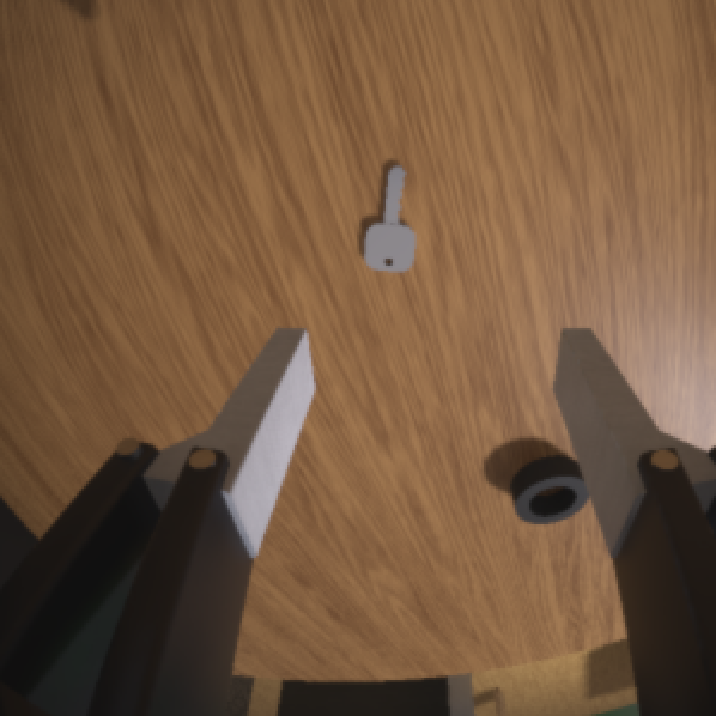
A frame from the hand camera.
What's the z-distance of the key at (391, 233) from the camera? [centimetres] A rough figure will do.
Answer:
21 centimetres.
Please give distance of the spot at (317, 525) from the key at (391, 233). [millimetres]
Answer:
231 millimetres.
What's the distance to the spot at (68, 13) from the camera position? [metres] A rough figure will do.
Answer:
0.16 metres.
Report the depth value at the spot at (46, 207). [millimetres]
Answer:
225 millimetres.
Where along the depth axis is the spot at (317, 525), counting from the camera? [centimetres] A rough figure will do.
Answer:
34 centimetres.
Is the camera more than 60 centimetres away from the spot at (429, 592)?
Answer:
No.
